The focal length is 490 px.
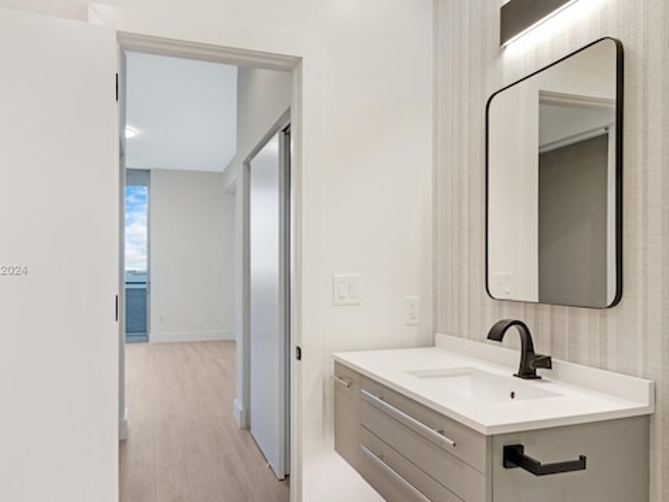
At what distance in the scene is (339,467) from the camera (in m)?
2.07

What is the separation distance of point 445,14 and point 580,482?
1.89 metres

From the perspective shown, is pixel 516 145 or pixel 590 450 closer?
pixel 590 450

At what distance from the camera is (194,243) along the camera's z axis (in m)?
7.99

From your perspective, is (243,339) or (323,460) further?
(243,339)

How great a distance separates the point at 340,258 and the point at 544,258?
31.2 inches

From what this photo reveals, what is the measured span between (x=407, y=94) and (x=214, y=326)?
664 cm

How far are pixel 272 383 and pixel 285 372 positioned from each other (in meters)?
0.18

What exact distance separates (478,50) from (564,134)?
0.60m

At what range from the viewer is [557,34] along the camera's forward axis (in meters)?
1.70

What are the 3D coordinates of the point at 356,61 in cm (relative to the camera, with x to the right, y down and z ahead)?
(9, -82, 216)

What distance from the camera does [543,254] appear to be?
5.62 feet

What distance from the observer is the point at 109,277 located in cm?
171

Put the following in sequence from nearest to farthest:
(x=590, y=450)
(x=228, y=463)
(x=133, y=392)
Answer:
(x=590, y=450) → (x=228, y=463) → (x=133, y=392)

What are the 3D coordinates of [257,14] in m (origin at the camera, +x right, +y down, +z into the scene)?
(-0.32, -0.95, 1.99)

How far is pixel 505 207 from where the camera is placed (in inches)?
73.8

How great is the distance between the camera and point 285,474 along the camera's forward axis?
2.88 m

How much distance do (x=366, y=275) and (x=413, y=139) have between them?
656 millimetres

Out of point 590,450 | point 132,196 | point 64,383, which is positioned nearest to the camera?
point 590,450

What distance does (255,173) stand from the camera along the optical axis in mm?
3602

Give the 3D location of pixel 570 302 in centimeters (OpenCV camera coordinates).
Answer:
(74, 16, 158)

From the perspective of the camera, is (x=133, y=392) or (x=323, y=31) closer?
(x=323, y=31)

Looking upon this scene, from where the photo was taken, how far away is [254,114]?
3.53 meters
